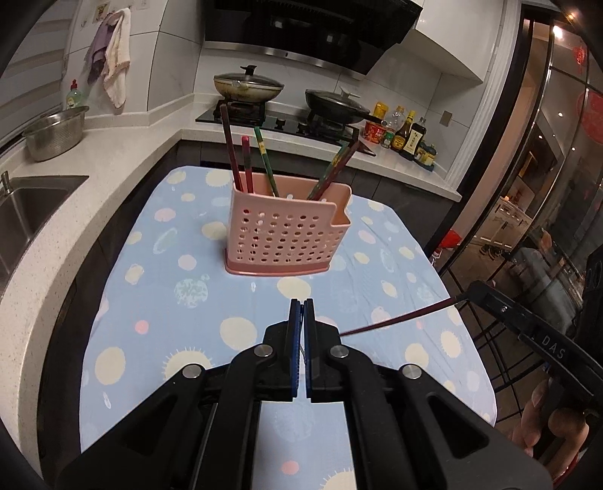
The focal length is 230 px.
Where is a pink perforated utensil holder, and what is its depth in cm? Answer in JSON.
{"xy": [275, 235], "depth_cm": 31.9}
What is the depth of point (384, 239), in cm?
55.6
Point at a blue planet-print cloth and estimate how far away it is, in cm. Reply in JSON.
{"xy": [172, 308], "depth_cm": 27.0}
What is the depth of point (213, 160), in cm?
74.8
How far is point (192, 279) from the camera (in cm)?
31.6
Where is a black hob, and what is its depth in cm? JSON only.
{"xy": [264, 120], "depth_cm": 89.3}
